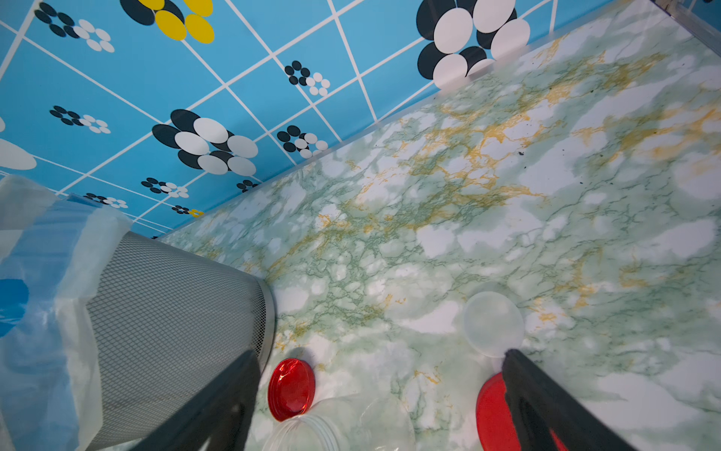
The distance from the camera to pixel (445, 34) comes out to 363 millimeters.
The distance from the camera to pixel (533, 397) comes out to 74 millimeters.
The distance from the camera to pixel (520, 124) comes out to 322 millimeters.
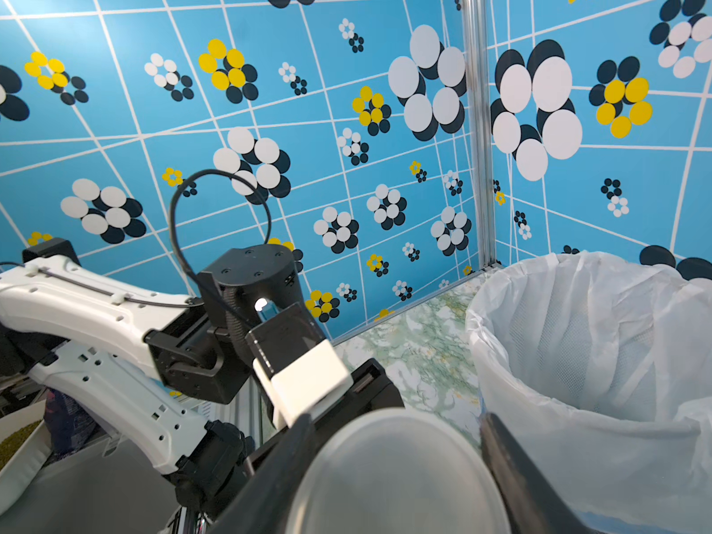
The distance from the camera to pixel (152, 35) comes out to 518 millimeters.
The distance from the camera to pixel (406, 336) comes out to 713 millimeters.
The distance from the camera to pixel (104, 173) comes out to 566 millimeters.
